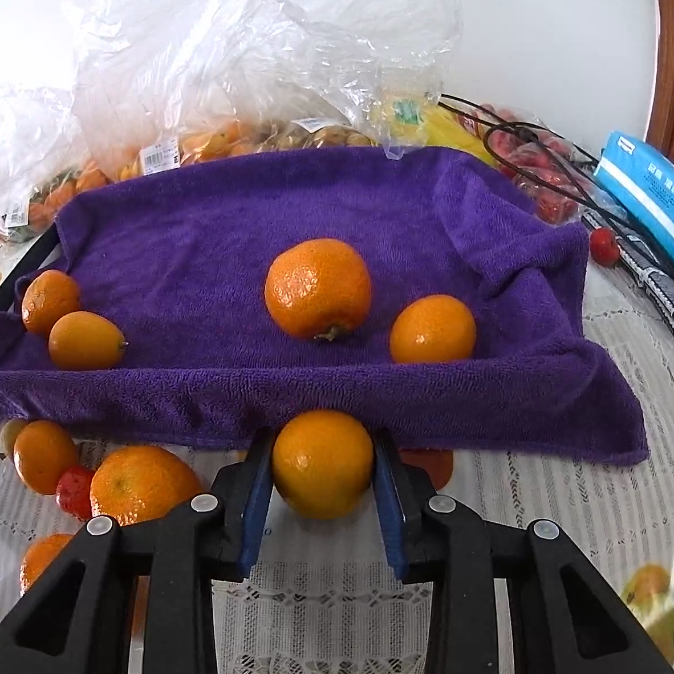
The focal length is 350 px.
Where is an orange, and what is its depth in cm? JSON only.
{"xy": [323, 462], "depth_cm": 9.5}
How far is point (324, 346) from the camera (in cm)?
15.2
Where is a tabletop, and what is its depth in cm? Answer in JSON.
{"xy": [573, 502], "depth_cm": 10.1}
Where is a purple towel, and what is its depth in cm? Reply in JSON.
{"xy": [214, 234], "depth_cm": 21.9}
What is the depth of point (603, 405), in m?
0.102
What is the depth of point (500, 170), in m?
0.226
